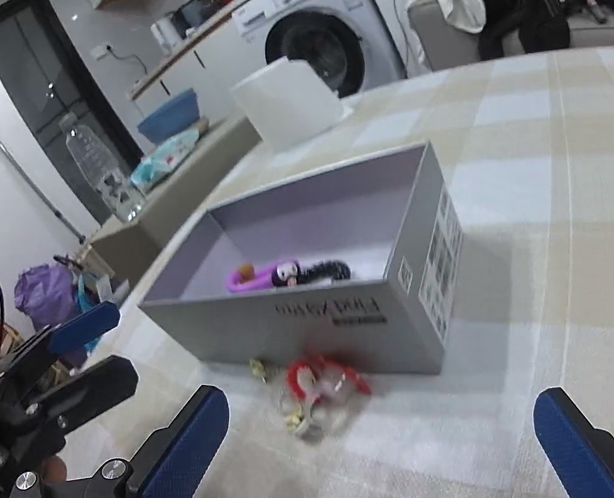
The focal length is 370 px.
What's the distance from my viewpoint to the spot at pixel (375, 161) (cm)? Number only. 19.6
What's the distance from my viewpoint to the spot at pixel (450, 469) (cm)? Number only. 11.4
What's the distance from my viewpoint to the spot at pixel (236, 22) (cm)? Number only. 140.7
What's the distance from my viewpoint to the spot at pixel (499, 24) (cm)? Number only. 84.4
What's the distance from my viewpoint to the spot at pixel (352, 255) (cm)? Number only. 24.4
What's the distance from my viewpoint to the spot at pixel (558, 272) (cm)? Number only. 14.9
